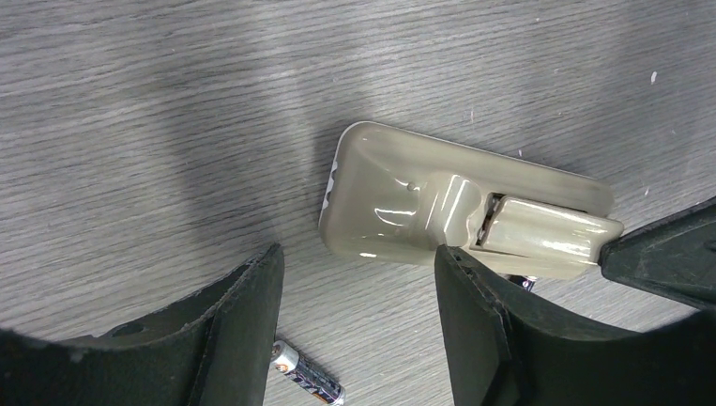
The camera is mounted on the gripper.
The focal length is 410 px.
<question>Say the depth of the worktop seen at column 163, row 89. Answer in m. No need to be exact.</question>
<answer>0.12 metres</answer>
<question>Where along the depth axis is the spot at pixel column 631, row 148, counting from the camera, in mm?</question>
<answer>198 millimetres</answer>
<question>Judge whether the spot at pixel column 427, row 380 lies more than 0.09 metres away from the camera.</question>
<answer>yes</answer>
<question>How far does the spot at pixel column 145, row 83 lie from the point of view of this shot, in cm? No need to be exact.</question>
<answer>12 centimetres</answer>
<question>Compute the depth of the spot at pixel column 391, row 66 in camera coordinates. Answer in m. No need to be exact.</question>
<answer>0.14 metres</answer>
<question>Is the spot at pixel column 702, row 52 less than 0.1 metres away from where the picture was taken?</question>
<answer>no</answer>
